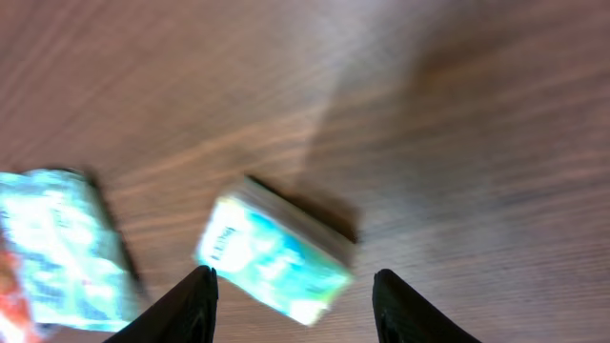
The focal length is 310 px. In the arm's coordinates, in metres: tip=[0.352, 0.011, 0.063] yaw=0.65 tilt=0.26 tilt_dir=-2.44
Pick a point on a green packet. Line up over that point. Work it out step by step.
Green packet: at (270, 248)
Where the gripper would land: (338, 181)
Gap right in the picture ≈ -0.027 m
Gap up in the picture ≈ -0.026 m
Picture right, in the arm's axes = (cos(yaw), sin(yaw)) = (cos(0.65), sin(0.65)) = (0.796, 0.605)
Picture up, in the arm's axes = (-sin(yaw), cos(yaw)) = (-0.605, 0.796)
Move = gap right * picture right + gap up * picture up = -0.027 * (0.796, 0.605) + (-0.026) * (-0.605, 0.796) = (-0.006, -0.037) m
New position = tip + move = (0.352, 0.011) + (-0.006, -0.037) = (0.346, -0.026) m
Distance to move = sqrt((-0.006)^2 + (-0.037)^2) = 0.037 m
Lined up before moving (within 0.02 m)? 0.037 >= 0.02, so no
